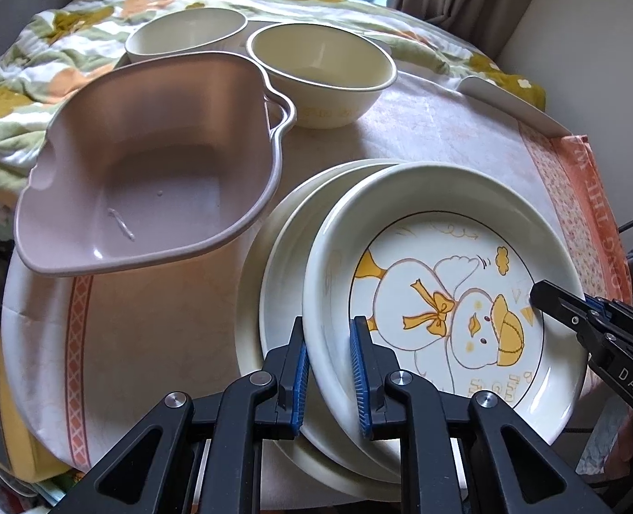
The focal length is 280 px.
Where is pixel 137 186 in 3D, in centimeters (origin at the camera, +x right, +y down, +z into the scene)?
(-12.4, -4.8, 16.2)

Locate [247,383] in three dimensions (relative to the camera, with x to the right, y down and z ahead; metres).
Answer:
(-0.021, 0.037, 0.076)

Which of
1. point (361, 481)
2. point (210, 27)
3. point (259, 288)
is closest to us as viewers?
point (361, 481)

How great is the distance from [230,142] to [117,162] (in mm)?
92

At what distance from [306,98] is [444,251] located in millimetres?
129

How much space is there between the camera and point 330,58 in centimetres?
20.8

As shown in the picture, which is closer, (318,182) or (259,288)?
(259,288)

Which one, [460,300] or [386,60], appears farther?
[386,60]

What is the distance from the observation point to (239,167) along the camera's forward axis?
0.171 meters

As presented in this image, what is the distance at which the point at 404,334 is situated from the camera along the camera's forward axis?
0.133m

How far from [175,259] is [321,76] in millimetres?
218

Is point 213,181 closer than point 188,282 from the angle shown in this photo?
No

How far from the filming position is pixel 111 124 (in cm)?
14.6

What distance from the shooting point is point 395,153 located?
21.8 centimetres

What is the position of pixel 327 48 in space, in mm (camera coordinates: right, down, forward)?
(8, -185, 201)

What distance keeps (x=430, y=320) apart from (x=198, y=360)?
126mm

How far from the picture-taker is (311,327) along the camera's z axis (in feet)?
0.328

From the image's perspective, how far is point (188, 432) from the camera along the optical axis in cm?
6.1

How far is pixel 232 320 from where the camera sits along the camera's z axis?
14.6cm

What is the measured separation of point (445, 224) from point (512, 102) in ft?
1.017

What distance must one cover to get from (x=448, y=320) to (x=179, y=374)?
0.149 metres

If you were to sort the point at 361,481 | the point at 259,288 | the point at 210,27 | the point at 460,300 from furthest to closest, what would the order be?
the point at 210,27 > the point at 460,300 > the point at 259,288 > the point at 361,481

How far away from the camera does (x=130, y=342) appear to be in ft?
0.421
